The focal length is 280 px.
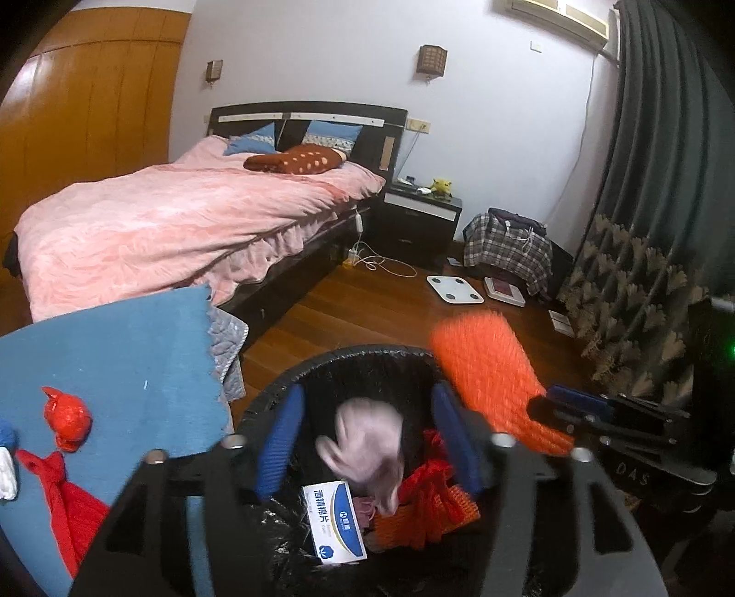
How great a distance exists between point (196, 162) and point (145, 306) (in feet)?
6.396

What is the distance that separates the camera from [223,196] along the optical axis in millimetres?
792

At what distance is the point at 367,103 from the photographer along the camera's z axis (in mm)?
1647

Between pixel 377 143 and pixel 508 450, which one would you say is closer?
pixel 508 450

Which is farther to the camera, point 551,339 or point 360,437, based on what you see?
point 551,339

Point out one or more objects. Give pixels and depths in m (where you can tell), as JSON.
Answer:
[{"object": "black bin", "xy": [293, 378]}, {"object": "bin bag", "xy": [368, 363], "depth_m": 0.333}, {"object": "bedspread", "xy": [175, 221], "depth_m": 0.595}, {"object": "small box", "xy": [335, 521], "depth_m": 0.251}, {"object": "pillow", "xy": [294, 160], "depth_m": 1.331}, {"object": "counter", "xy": [115, 368]}]

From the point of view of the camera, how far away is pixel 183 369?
268 mm

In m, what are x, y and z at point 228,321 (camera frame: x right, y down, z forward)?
(-0.257, 0.016, 0.480)

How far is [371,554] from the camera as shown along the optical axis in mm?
231

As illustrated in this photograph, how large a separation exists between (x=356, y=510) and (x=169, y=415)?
23.7 centimetres

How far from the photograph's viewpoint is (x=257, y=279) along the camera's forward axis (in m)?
0.878

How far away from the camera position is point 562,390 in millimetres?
168

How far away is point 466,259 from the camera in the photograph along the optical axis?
174.5 centimetres

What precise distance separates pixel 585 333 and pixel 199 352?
172.6 centimetres

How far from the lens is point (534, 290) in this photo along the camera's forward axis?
1.681m

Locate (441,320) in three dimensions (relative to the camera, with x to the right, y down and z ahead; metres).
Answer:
(0.362, 0.034, 1.350)

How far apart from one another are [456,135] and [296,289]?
1507mm

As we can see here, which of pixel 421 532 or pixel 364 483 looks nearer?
pixel 421 532
